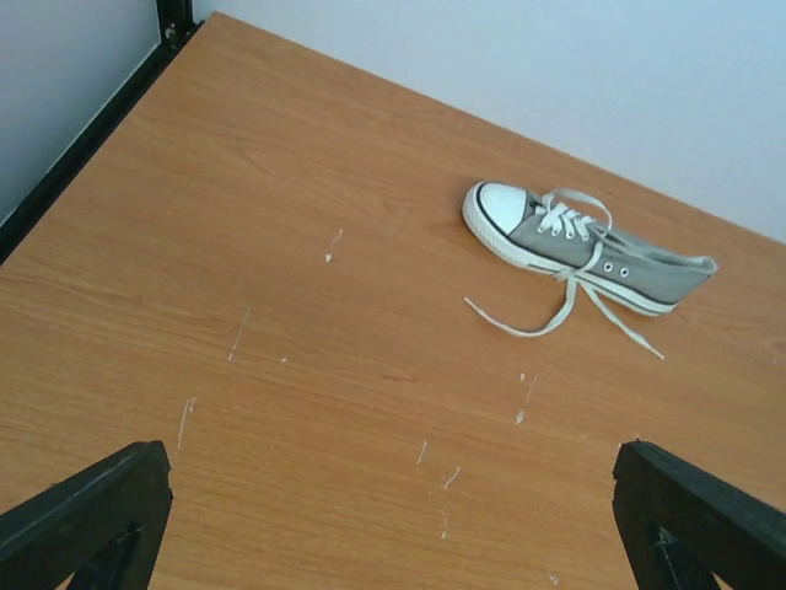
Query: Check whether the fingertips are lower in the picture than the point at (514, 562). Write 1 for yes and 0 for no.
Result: 0.
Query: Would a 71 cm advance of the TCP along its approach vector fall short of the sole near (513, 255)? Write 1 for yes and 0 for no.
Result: 0
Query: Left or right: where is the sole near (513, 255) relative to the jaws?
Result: Right.
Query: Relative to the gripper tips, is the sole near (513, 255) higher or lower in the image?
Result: Higher.
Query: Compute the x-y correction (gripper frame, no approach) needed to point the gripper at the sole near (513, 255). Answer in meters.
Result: 0.123 m right, then 0.092 m down.
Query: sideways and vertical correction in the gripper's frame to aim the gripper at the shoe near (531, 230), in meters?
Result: 0.137 m right, then 0.067 m down.
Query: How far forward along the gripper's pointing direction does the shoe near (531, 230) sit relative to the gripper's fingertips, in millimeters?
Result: 385 mm.
